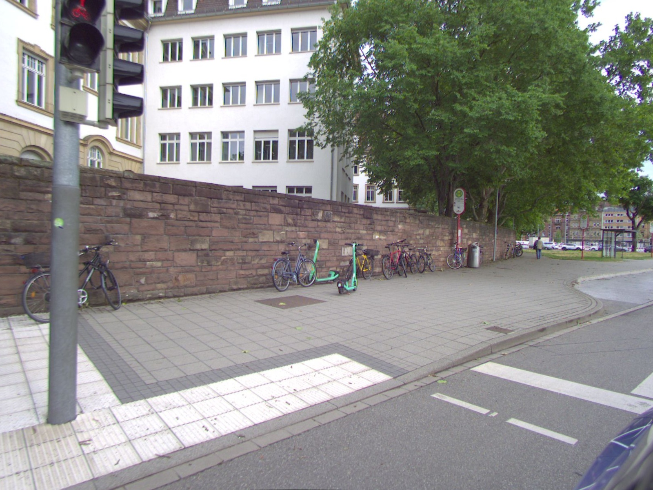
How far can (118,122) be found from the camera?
3.28 metres

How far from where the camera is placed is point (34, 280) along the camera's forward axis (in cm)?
577

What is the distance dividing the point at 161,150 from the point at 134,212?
22.8 meters

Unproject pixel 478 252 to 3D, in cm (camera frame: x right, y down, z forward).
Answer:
(816, 42, 2258)

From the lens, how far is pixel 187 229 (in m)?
7.89

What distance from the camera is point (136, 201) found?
7056 mm

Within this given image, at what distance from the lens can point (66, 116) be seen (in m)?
2.89

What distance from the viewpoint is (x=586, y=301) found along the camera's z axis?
10.3 meters

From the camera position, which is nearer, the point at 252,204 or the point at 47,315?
the point at 47,315

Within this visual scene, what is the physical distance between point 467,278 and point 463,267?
15.7 feet

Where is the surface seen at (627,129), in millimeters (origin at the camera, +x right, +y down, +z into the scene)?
(15354, -5717, 21871)

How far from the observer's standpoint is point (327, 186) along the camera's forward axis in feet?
82.5

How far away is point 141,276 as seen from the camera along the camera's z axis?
7.17 metres

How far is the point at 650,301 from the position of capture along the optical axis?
1208 cm

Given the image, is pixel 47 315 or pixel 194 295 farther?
pixel 194 295

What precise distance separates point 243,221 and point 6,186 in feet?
14.6

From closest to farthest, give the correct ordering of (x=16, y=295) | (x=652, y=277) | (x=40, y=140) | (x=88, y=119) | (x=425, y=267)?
(x=88, y=119), (x=16, y=295), (x=425, y=267), (x=40, y=140), (x=652, y=277)

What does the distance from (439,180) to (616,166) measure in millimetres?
9365

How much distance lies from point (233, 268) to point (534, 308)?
638 centimetres

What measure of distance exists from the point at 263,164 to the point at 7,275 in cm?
2091

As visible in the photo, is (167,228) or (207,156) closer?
(167,228)

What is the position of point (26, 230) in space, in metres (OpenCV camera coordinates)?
(-4.49, -0.20, 5.76)

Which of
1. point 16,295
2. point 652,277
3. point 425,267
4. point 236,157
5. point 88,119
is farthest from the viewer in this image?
point 236,157
